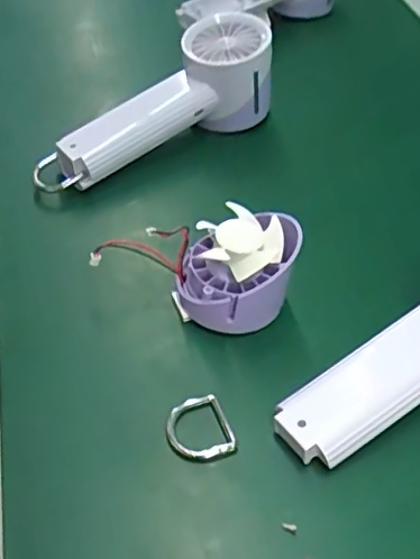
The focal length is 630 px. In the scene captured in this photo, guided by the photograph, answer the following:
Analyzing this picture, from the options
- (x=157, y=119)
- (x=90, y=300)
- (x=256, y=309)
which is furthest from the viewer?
(x=157, y=119)

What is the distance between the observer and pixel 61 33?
706 mm

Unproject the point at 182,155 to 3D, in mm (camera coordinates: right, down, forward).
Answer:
(-21, -90, 467)

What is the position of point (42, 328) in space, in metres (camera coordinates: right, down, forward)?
(-0.104, 0.030, 0.384)

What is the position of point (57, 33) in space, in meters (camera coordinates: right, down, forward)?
(-0.172, -0.277, 0.718)

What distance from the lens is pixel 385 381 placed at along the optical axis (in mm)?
316

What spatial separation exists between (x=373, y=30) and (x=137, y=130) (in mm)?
266

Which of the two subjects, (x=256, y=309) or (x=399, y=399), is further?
(x=256, y=309)

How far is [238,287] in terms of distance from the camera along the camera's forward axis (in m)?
0.340

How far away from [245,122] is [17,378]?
0.815 feet

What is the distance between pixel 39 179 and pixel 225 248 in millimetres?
165

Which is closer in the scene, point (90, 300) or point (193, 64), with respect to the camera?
point (90, 300)

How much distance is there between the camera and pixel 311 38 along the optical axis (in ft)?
1.902

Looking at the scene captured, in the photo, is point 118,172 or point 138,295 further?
point 118,172

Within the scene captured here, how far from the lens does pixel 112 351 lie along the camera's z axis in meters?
0.394

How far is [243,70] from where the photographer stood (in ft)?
1.460

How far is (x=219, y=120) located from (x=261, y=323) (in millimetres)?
182

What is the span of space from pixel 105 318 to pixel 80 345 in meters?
0.025

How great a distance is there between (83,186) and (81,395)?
0.142 meters

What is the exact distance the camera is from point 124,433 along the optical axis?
41.1 cm

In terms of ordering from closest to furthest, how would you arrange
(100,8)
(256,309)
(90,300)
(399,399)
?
(399,399)
(256,309)
(90,300)
(100,8)

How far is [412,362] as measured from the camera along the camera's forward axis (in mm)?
320

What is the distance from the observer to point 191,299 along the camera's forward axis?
1.155 ft
